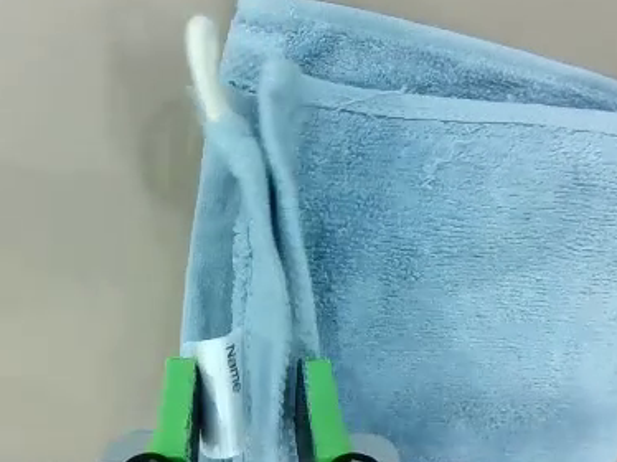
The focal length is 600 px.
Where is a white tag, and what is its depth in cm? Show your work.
Position in the image: (216, 357)
Opposite edges: (212, 338), (221, 457)
Size in pixels = sqrt((221 - 212)^2 + (457 - 338)^2) = 119 px
Real size: about 2.9 cm
Depth = focal length * real size / size in pixels = 600 * 2.9 / 119 = 14.6 cm
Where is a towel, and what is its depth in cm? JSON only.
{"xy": [454, 216], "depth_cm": 17.4}
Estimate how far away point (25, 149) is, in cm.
20.4
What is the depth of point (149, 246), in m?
0.208
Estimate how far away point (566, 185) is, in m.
0.173
